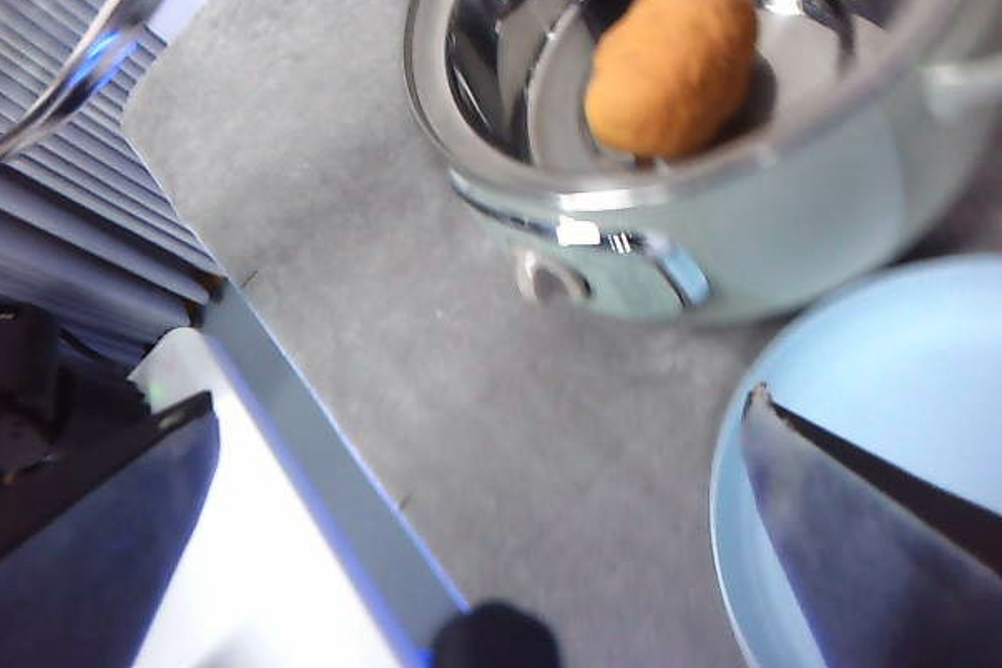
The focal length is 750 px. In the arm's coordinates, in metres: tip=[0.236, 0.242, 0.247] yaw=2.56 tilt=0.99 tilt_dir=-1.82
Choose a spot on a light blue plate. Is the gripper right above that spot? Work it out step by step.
Light blue plate: at (893, 364)
Where the gripper would land: (713, 584)
Gap right in the image: about 0.083 m
Gap up in the image: about 0.082 m
Image right, in the arm's axes = (cos(yaw), sin(yaw)) = (cos(2.56), sin(2.56)) = (-0.836, 0.549)
Image up, in the arm's axes = (-sin(yaw), cos(yaw)) = (-0.549, -0.836)
Move = gap right * image right + gap up * image up = 0.083 * (-0.836, 0.549) + 0.082 * (-0.549, -0.836) = (-0.114, -0.023) m
New position = tip + move = (0.236, 0.242) + (-0.114, -0.023) = (0.122, 0.219) m
Length of the move = sqrt((-0.114)^2 + (-0.023)^2) = 0.116 m
Lined up (within 0.02 m)? 0.116 >= 0.02, so no
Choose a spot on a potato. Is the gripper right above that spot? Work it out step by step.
Potato: at (675, 60)
Where the gripper would land: (713, 584)
Gap right in the image: about 0.029 m, after correcting for the viewing angle (in raw pixels, the point is left of the landing spot)
Gap up in the image: about 0.187 m
Image right, in the arm's axes = (cos(yaw), sin(yaw)) = (cos(2.56), sin(2.56)) = (-0.836, 0.549)
Image up, in the arm's axes = (-sin(yaw), cos(yaw)) = (-0.549, -0.836)
Move = gap right * image right + gap up * image up = 0.029 * (-0.836, 0.549) + 0.187 * (-0.549, -0.836) = (-0.127, -0.140) m
New position = tip + move = (0.236, 0.242) + (-0.127, -0.140) = (0.109, 0.102) m
Length of the move = sqrt((-0.127)^2 + (-0.140)^2) = 0.189 m
Lined up (within 0.02 m)? 0.189 >= 0.02, so no
